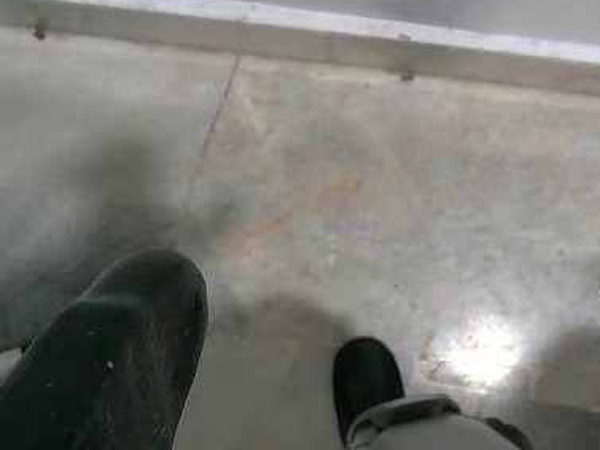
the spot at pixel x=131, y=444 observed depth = 0.073 m.
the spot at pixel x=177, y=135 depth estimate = 0.682 m.
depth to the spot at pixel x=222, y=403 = 0.659 m.
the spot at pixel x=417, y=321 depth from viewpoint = 0.662 m.
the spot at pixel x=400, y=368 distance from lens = 0.658 m.
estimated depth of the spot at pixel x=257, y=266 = 0.667 m.
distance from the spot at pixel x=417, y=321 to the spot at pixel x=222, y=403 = 0.215 m.
